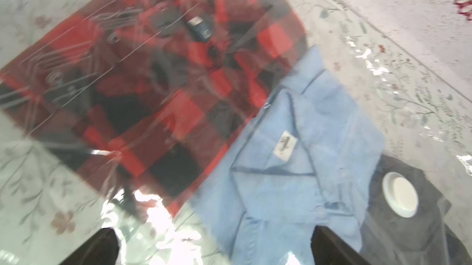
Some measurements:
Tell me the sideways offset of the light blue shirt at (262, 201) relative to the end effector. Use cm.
4.9cm to the right
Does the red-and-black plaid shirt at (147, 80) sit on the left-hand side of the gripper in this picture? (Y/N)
Y
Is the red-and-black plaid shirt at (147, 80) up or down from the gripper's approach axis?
up
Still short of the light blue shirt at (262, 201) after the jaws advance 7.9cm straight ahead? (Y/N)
Y
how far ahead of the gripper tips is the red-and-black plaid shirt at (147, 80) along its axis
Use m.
0.155m
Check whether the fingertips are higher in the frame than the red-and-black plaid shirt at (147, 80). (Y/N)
N
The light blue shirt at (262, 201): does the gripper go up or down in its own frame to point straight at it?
down
